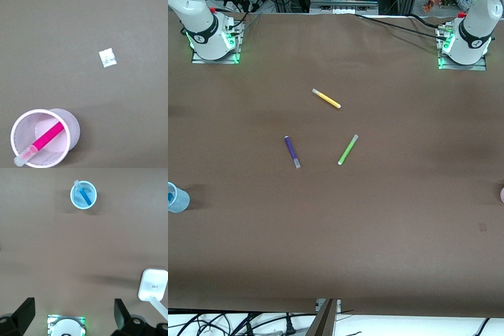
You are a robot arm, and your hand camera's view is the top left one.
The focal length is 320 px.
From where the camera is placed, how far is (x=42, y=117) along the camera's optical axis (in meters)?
0.545

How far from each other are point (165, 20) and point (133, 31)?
2.34 inches

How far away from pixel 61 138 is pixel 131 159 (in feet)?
0.426

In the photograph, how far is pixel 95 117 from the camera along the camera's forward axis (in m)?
0.569

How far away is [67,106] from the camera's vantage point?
57.8 centimetres

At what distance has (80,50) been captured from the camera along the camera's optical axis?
575 mm

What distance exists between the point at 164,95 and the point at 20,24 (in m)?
0.281

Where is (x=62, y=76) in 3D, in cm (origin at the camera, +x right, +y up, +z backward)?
(-3.6, 1.3, -58.0)

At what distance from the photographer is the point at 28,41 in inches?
23.26

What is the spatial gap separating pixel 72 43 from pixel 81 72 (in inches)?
2.10

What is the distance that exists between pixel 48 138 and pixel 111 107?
12.3 centimetres

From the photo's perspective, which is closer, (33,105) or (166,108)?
(166,108)

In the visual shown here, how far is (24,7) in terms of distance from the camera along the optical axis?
1.942 ft

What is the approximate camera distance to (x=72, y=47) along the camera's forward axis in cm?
57.7

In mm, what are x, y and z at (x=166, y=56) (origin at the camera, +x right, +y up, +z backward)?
(146, 49, -549)

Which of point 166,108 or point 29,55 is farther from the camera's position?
point 29,55

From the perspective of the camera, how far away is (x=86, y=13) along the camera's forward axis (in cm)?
57.3

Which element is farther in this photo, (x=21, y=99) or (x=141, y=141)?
(x=21, y=99)

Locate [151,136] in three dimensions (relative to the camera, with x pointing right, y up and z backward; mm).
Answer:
(120, -94, -552)

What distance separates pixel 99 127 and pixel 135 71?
0.391 ft

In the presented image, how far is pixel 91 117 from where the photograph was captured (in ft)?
1.872
